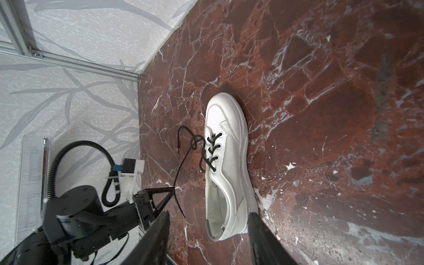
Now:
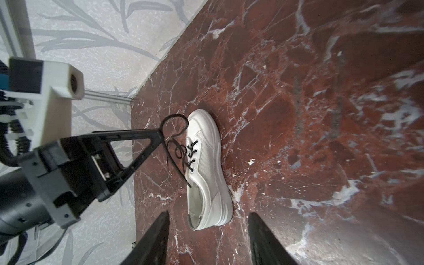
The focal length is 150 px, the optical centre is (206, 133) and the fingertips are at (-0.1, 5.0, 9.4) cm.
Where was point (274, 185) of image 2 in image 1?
[323, 200]
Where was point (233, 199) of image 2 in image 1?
[260, 205]
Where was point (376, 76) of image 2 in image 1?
out of view
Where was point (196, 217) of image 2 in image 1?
[217, 225]
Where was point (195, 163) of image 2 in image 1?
[219, 162]
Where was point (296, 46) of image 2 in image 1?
[394, 4]
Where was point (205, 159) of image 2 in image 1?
[231, 158]
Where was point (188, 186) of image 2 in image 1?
[207, 186]
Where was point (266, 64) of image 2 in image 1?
[331, 34]
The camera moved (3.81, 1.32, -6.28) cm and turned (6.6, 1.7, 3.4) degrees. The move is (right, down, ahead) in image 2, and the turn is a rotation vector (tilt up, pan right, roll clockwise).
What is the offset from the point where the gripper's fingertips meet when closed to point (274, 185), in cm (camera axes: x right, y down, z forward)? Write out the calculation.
In image 1: (323, 200)
Lens distortion: small
Without the rotation = (323, 200) rotated by (-6.6, -1.7, -3.4) degrees = (327, 213)
Disparity in x = 327 - 274 = 53 px
Pixels from centre = 327 - 206 = 121 px
Depth = (focal length * move right - pixels from centre * move ahead) / disparity = (150 * 3.81 - 121 * (-6.28)) / 53 = (571.5 - (-759.88)) / 53 = 1331.38 / 53 = 25.1 cm
Right of the camera ~ 11.4 cm
Down from the camera ~ 8.2 cm
Offset = (right, down, depth) - fingertips = (11.4, 8.2, 25.1) - (-0.1, 5.0, 9.4) = (11.5, 3.2, 15.7) cm
Between the fingers? no
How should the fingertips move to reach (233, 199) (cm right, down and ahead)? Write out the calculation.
In image 1: (260, 205)
Lens distortion: small
Without the rotation = (260, 205) rotated by (-6.6, -1.7, -3.4) degrees = (263, 223)
Disparity in x = 263 - 233 = 30 px
Pixels from centre = 263 - 206 = 57 px
Depth = (focal length * move right - pixels from centre * move ahead) / disparity = (150 * 3.81 - 57 * (-6.28)) / 30 = (571.5 - (-357.96)) / 30 = 929.46 / 30 = 31.0 cm
Right of the camera ~ 5.7 cm
Down from the camera ~ 12.7 cm
Offset = (right, down, depth) - fingertips = (5.7, 12.7, 31.0) - (-0.1, 5.0, 9.4) = (5.8, 7.7, 21.6) cm
Between the fingers? no
